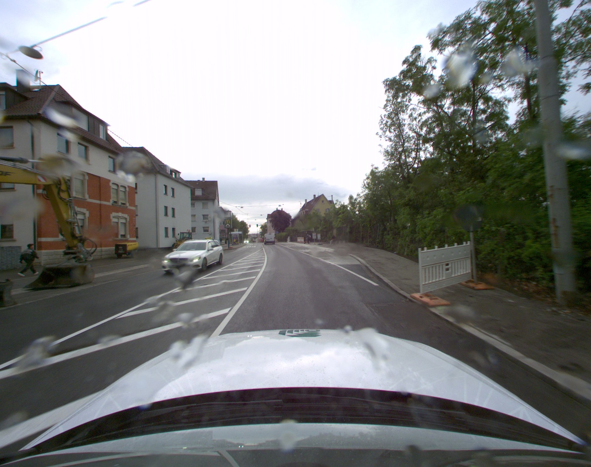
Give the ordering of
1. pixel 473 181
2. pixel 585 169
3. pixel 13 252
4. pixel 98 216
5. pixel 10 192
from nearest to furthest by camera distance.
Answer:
1. pixel 585 169
2. pixel 473 181
3. pixel 13 252
4. pixel 10 192
5. pixel 98 216

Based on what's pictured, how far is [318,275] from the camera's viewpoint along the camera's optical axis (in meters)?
9.40

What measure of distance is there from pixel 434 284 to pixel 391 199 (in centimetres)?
1676

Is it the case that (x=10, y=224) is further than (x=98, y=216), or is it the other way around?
(x=98, y=216)

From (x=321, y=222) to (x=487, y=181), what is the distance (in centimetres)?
4591

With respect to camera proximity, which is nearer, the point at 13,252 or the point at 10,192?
the point at 13,252

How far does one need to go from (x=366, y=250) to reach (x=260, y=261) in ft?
32.8

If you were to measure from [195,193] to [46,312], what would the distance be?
52.0 m

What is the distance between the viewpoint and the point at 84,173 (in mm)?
20586

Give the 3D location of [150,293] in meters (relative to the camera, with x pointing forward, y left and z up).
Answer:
(7.29, 4.16, -1.70)

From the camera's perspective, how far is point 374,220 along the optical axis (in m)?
25.2

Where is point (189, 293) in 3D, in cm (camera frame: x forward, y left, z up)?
(713, 299, -167)

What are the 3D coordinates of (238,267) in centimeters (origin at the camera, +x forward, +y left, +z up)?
(1291, 292, -171)

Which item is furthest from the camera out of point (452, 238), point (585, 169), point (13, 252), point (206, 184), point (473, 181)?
point (206, 184)

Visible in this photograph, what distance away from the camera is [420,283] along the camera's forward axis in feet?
18.3

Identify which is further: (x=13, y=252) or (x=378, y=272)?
(x=13, y=252)

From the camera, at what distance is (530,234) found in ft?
19.6

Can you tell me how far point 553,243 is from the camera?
4.43 meters

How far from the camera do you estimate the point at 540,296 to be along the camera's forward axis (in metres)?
4.99

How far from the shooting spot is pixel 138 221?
3207 centimetres

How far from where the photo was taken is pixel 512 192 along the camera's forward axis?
6357mm

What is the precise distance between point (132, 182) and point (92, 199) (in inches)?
225

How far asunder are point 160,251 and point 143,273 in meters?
23.6
